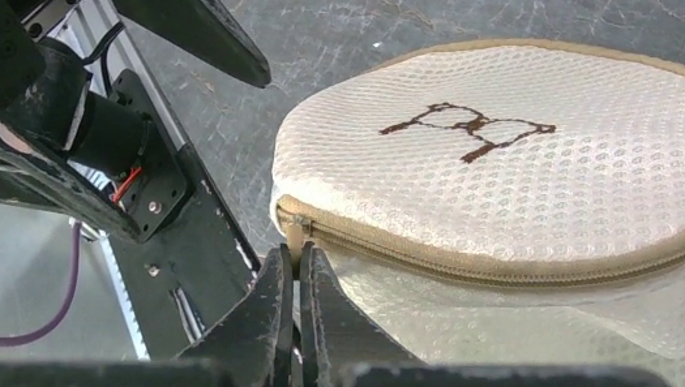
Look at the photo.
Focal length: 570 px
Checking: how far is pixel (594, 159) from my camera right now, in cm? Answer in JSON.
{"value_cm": 16.6}
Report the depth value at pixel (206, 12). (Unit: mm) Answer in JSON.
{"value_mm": 182}
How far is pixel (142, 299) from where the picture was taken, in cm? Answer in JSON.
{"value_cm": 44.1}
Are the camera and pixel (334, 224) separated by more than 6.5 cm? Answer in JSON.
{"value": true}
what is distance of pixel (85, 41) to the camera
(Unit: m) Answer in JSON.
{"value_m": 0.628}
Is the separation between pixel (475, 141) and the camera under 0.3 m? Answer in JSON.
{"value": true}
